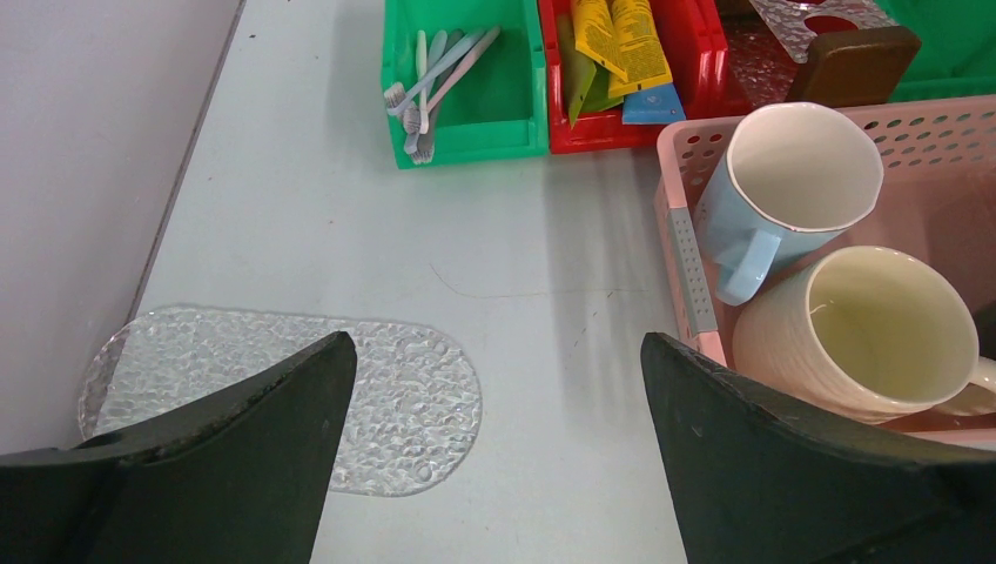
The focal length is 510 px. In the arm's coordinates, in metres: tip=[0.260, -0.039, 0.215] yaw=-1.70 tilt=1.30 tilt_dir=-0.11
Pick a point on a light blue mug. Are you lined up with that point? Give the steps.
Light blue mug: at (793, 187)
Where the gripper would land if lowered straight down: (520, 438)
Offset right in the image ≈ 0.176 m
Offset up in the image ≈ 0.140 m
Image right, in the arm's axes = (cos(yaw), sin(yaw)) = (cos(-1.70), sin(-1.70)) = (-0.129, -0.992)
Image up, in the arm's axes = (-sin(yaw), cos(yaw)) = (0.992, -0.129)
Move = offset right * image right + offset up * image up = 0.176 * (-0.129, -0.992) + 0.140 * (0.992, -0.129) = (0.116, -0.193) m
New position = tip + move = (0.260, -0.039) + (0.116, -0.193) = (0.376, -0.232) m
Length of the move = sqrt(0.116^2 + (-0.193)^2) = 0.225 m
Lined up (within 0.02 m)? 0.225 >= 0.02, so no
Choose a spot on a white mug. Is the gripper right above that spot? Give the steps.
White mug: at (855, 337)
Where the gripper would land if lowered straight down: (520, 438)
Offset right in the image ≈ 0.230 m
Offset up in the image ≈ 0.062 m
Image right, in the arm's axes = (cos(yaw), sin(yaw)) = (cos(-1.70), sin(-1.70)) = (-0.129, -0.992)
Image up, in the arm's axes = (-sin(yaw), cos(yaw)) = (0.992, -0.129)
Move = offset right * image right + offset up * image up = 0.230 * (-0.129, -0.992) + 0.062 * (0.992, -0.129) = (0.032, -0.236) m
New position = tip + move = (0.260, -0.039) + (0.032, -0.236) = (0.292, -0.275) m
Length of the move = sqrt(0.032^2 + (-0.236)^2) = 0.238 m
Lined up (within 0.02 m)? 0.238 >= 0.02, so no
